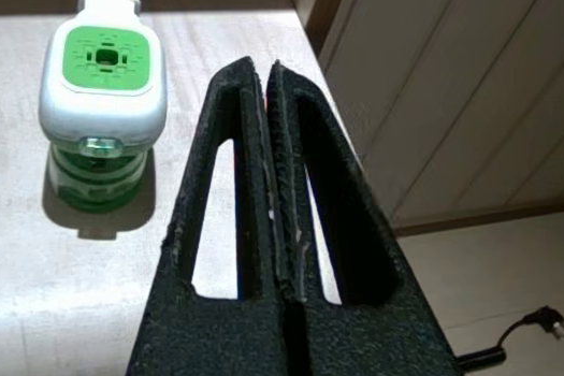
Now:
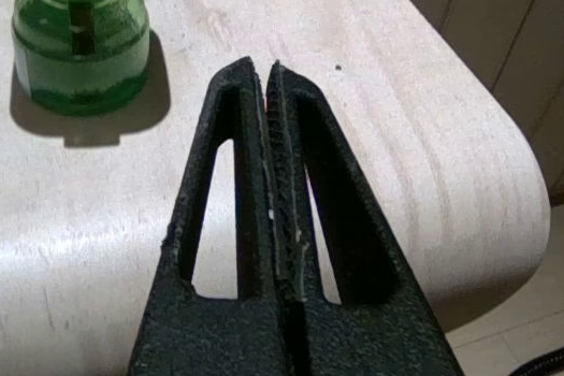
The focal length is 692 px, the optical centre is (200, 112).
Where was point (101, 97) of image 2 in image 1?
[106, 202]
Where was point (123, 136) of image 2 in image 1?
[118, 233]
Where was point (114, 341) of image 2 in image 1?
out of view
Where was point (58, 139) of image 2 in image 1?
[74, 230]
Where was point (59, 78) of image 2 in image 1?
[80, 191]
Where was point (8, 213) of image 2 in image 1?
[36, 285]
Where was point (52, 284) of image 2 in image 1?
[61, 337]
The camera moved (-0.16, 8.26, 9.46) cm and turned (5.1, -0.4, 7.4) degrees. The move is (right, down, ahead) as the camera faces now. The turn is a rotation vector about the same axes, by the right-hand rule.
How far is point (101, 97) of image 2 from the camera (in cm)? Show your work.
In image 1: (106, 202)
Lens distortion: small
Without the rotation = (106, 202) rotated by (-5.1, 0.4, -7.4) degrees = (126, 277)
Disparity in y = 277 - 97 = 180 px
Pixels from centre = 277 - 112 = 165 px
Depth = (focal length * move down - pixels from centre * move ahead) / disparity = (692 * 8.26 - 165 * 9.46) / 180 = (5715.92 - 1560.9) / 180 = 4155.02 / 180 = 23.1 cm
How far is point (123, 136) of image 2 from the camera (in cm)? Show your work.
In image 1: (118, 233)
Lens distortion: small
Without the rotation = (118, 233) rotated by (-5.1, 0.4, -7.4) degrees = (142, 307)
Disparity in y = 307 - 136 = 171 px
Pixels from centre = 307 - 112 = 195 px
Depth = (focal length * move down - pixels from centre * move ahead) / disparity = (692 * 8.26 - 195 * 9.46) / 171 = (5715.92 - 1844.7) / 171 = 3871.22 / 171 = 22.6 cm
